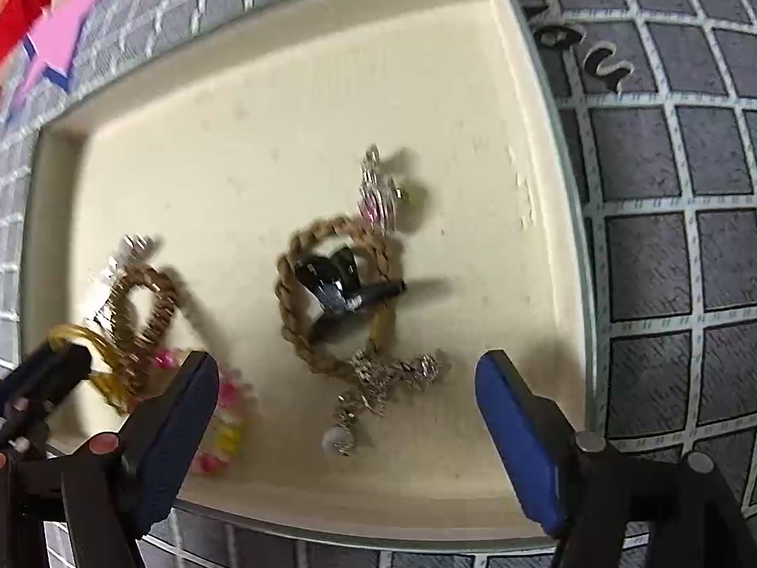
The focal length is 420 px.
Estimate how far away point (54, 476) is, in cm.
6.2
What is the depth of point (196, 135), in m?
0.202
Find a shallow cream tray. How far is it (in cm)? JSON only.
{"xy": [233, 141], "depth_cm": 19.1}
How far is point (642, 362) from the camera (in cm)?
11.8
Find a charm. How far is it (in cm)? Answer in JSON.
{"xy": [381, 197], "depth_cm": 14.9}
